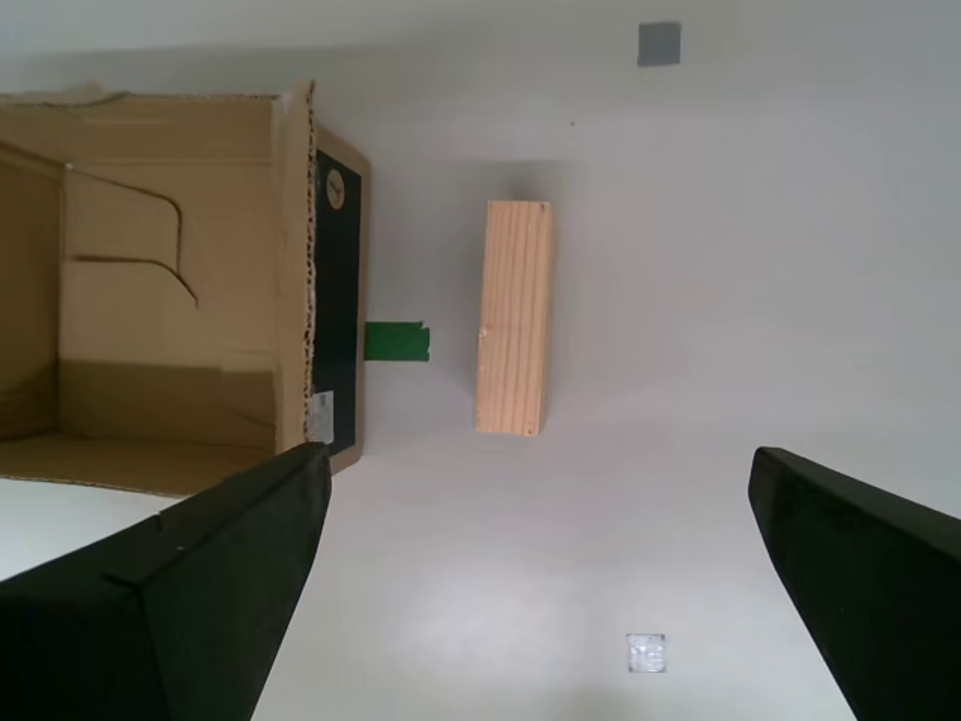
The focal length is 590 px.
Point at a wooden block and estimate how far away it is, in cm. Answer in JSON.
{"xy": [518, 248], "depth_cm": 30.9}
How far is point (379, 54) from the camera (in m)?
0.377
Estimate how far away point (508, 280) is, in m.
0.311
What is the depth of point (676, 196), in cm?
35.2
